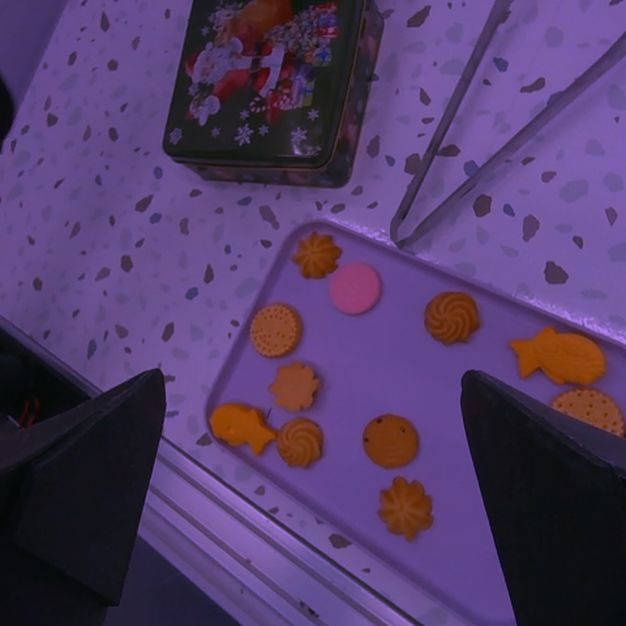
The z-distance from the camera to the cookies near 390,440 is 39.6 cm.
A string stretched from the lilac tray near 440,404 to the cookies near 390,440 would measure 4.7 cm.
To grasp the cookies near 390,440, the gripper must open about 4.3 cm.
